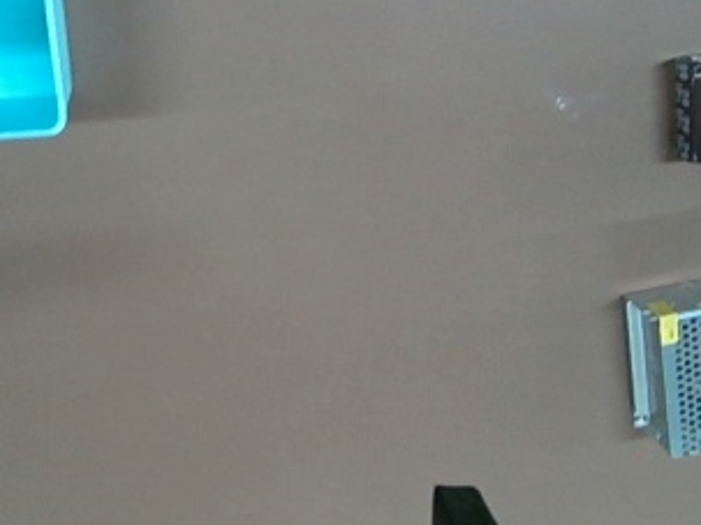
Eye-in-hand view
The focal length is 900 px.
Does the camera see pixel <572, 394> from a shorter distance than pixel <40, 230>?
nope
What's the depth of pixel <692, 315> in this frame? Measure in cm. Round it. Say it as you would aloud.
fifty-eight centimetres
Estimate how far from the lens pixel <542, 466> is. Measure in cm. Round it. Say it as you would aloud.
sixty-five centimetres
